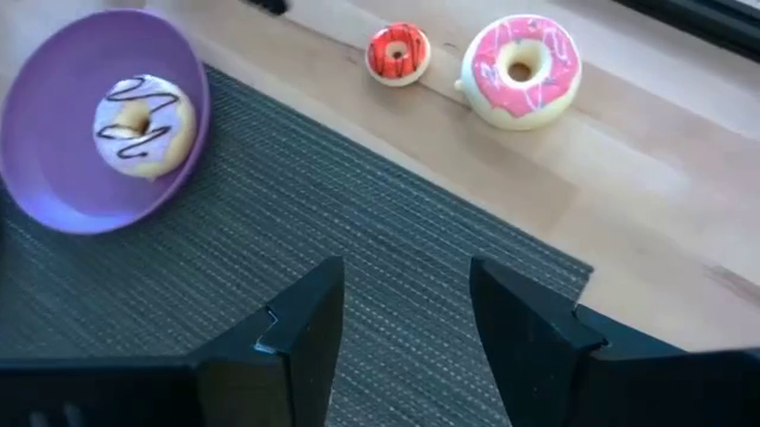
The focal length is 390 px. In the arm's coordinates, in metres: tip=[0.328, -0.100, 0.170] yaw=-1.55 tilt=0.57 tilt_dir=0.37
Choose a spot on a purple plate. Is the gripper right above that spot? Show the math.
Purple plate: pixel (120, 43)
Spot straight below the gripper: (445, 280)
Offset right in the image ≈ -0.283 m
Offset up in the image ≈ 0.210 m
Image right, in the arm's axes = (cos(yaw), sin(yaw)) = (cos(-1.55), sin(-1.55)) = (0.021, -1.000)
Image up, in the arm's axes = (-sin(yaw), cos(yaw)) = (1.000, 0.021)
Move = offset right × image right + offset up × image up = -0.283 × (0.021, -1.000) + 0.210 × (1.000, 0.021) = (0.204, 0.287) m
New position = tip + move = (0.328, -0.100) + (0.204, 0.287) = (0.532, 0.187) m
Length of the move = √(0.204² + 0.287²) = 0.352 m
Lined up (within 0.02 m)? 0.352 ≥ 0.02, so no
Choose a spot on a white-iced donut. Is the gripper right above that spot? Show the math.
White-iced donut: pixel (144, 126)
Spot straight below the gripper: (445, 280)
Offset right in the image ≈ -0.241 m
Offset up in the image ≈ 0.125 m
Image right, in the arm's axes = (cos(yaw), sin(yaw)) = (cos(-1.55), sin(-1.55)) = (0.021, -1.000)
Image up, in the arm's axes = (-sin(yaw), cos(yaw)) = (1.000, 0.021)
Move = offset right × image right + offset up × image up = -0.241 × (0.021, -1.000) + 0.125 × (1.000, 0.021) = (0.120, 0.244) m
New position = tip + move = (0.328, -0.100) + (0.120, 0.244) = (0.448, 0.144) m
Length of the move = √(0.120² + 0.244²) = 0.272 m
Lined up (within 0.02 m)? 0.272 ≥ 0.02, so no
